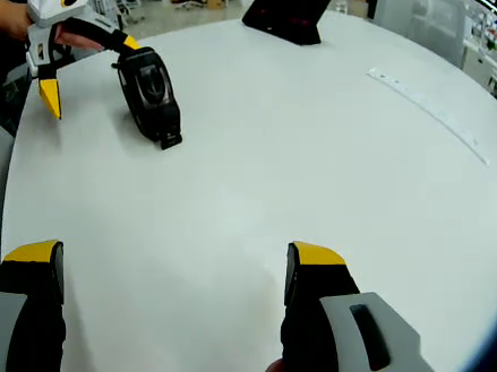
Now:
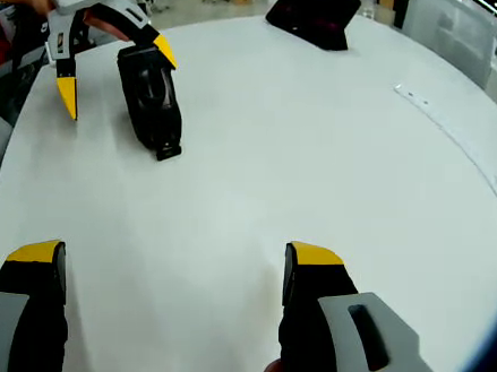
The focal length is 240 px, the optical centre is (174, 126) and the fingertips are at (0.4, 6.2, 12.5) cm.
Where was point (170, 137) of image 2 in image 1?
[172, 128]
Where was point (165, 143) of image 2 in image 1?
[167, 133]
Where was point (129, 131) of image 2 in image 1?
[131, 128]
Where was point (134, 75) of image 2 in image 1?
[137, 75]
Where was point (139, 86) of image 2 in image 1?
[143, 84]
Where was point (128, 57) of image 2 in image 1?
[129, 60]
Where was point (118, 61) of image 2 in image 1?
[117, 66]
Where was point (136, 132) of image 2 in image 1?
[140, 127]
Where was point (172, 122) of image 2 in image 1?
[172, 115]
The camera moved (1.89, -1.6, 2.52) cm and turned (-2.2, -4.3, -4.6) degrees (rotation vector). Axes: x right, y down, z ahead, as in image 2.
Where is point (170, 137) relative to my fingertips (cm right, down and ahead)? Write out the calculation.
In image 1: (172, 128)
Lens distortion: small
Corrected for the turn = (172, 128) rotated by (2.2, 4.3, 4.6) degrees = (190, 119)
Disparity in x = 190 − 170 = 20 px
Pixels from centre = 190 − 174 = 16 px
Depth = (focal length × move right − pixels from centre × move ahead) ÷ disparity = (240 × 1.89 − 16 × 2.52) ÷ 20 = (453.6 − 40.32) ÷ 20 = 413.28 ÷ 20 = 20.7 cm
Right of the camera = (x − centre x) × depth ÷ focal length = (170 − 174) × 20.7 ÷ 240 = -0.3 cm
Down from the camera = (y − centre y) × depth ÷ focal length = (137 − 126) × 20.7 ÷ 240 = 0.9 cm
From the fingertips = (right, down, depth) − fingertips = (-0.3, 0.9, 20.7) − (0.4, 6.2, 12.5) = (-0.7, -5.3, 8.2) cm
Would closing now pinch that exact spot? no
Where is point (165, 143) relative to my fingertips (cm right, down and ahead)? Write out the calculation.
In image 1: (167, 133)
Lens distortion: small
Corrected for the turn = (167, 133) rotated by (2.2, 4.3, 4.6) degrees = (185, 124)
Disparity in x = 185 − 165 = 20 px
Pixels from centre = 185 − 174 = 11 px
Depth = (focal length × move right − pixels from centre × move ahead) ÷ disparity = (240 × 1.89 − 11 × 2.52) ÷ 20 = (453.6 − 27.72) ÷ 20 = 425.88 ÷ 20 = 21.3 cm
Right of the camera = (x − centre x) × depth ÷ focal length = (165 − 174) × 21.3 ÷ 240 = -0.8 cm
Down from the camera = (y − centre y) × depth ÷ focal length = (143 − 126) × 21.3 ÷ 240 = 1.5 cm
From the fingertips = (right, down, depth) − fingertips = (-0.8, 1.5, 21.3) − (0.4, 6.2, 12.5) = (-1.2, -4.7, 8.8) cm
Would closing now pinch that exact spot? no
